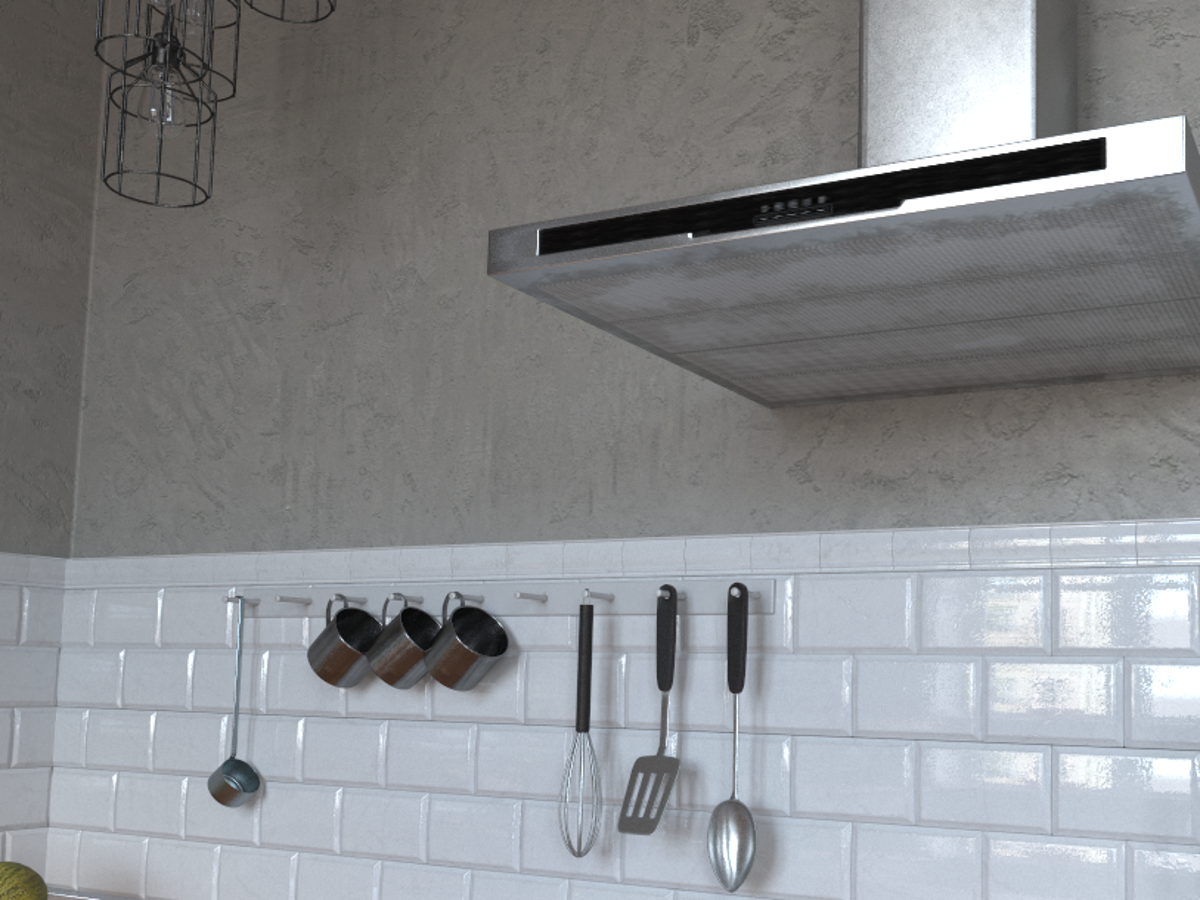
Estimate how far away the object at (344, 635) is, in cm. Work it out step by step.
Opposite edges: (362, 599), (326, 682)
Actual size ≈ 15.4 cm
Apparent size = sqrt((362 - 326)^2 + (682 - 599)^2) = 90 px
Focal length ≈ 1310 px
Depth = focal length * actual size / apparent size = 1310 * 15.4 / 90 = 224.2 cm
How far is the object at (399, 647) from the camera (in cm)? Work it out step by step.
Opposite edges: (416, 599), (389, 684)
Actual size ≈ 14.9 cm
Apparent size = sqrt((416 - 389)^2 + (684 - 599)^2) = 89 px
Depth = focal length * actual size / apparent size = 1310 * 14.9 / 89 = 219.3 cm
